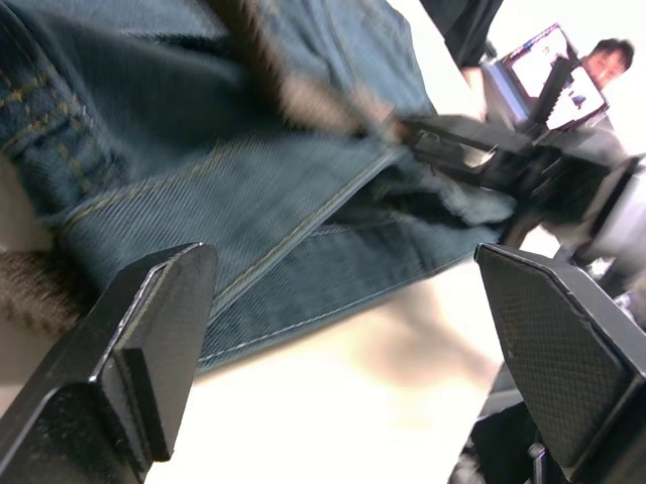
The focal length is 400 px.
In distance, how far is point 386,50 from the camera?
0.377 metres

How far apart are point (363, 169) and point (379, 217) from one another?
4.2 centimetres

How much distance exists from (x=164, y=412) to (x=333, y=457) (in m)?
0.100

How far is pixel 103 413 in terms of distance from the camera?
56 millimetres

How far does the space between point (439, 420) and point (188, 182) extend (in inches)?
6.56

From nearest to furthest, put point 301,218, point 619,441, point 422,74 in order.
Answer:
1. point 619,441
2. point 301,218
3. point 422,74

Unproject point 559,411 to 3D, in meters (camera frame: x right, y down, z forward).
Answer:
(0.042, 0.030, 0.069)

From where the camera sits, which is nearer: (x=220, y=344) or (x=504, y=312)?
(x=504, y=312)

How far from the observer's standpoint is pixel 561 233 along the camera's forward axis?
0.200 m

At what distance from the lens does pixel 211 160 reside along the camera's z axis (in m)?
0.147

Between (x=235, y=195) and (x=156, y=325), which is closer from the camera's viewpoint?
(x=156, y=325)

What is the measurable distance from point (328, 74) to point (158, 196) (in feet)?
0.583

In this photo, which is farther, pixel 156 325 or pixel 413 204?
pixel 413 204

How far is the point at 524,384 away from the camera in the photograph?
0.080 m

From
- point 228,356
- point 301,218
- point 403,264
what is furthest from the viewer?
point 403,264

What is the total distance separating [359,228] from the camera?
0.702 ft

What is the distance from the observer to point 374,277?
0.206 m

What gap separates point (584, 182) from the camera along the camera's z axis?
7.24 inches

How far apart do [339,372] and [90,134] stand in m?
0.126

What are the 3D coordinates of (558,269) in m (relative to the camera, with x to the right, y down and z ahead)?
(0.046, 0.006, 0.075)

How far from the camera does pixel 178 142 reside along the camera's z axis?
0.142 m

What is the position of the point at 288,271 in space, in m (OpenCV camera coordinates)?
(-0.014, 0.013, 0.163)

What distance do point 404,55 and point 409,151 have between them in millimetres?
245
